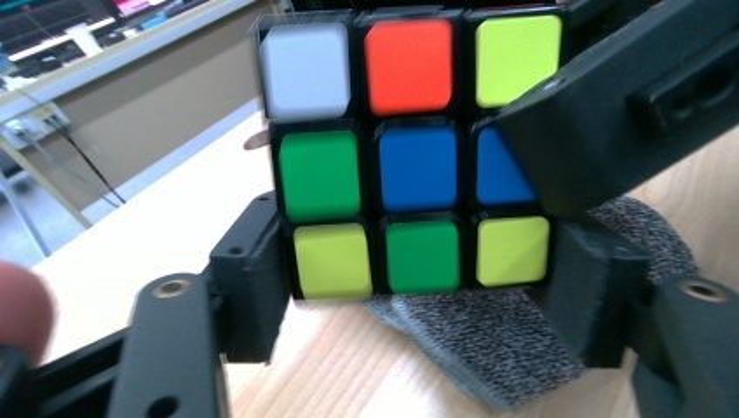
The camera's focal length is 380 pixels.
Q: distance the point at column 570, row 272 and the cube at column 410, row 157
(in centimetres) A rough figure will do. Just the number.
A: 4
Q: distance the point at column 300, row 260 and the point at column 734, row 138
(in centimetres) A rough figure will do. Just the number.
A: 28
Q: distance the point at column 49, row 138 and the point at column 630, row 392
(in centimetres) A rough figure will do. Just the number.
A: 156
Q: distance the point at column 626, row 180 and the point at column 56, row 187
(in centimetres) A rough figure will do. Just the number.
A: 159
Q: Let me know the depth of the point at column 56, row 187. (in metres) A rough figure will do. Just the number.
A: 1.24
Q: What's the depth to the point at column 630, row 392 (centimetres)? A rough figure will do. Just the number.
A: 14
